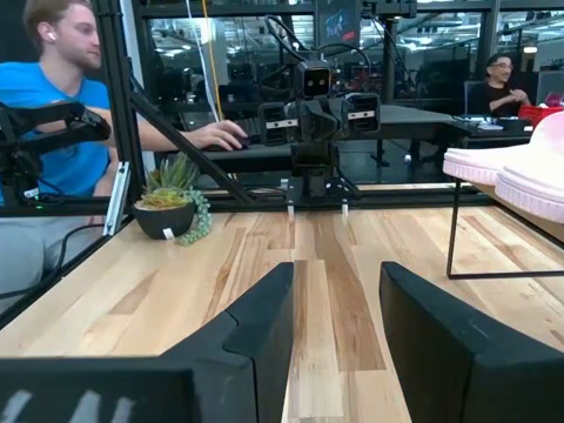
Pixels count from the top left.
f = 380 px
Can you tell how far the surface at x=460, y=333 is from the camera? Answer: 6.4 cm
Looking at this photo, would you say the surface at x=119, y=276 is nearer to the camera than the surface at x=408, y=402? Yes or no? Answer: no
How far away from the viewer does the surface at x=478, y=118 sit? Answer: 276.5 cm
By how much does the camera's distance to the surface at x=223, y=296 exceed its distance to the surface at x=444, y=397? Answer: 40.8 cm
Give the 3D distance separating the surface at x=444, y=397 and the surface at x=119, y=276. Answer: 53.4 cm
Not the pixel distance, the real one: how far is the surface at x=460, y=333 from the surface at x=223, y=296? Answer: 43.2 cm
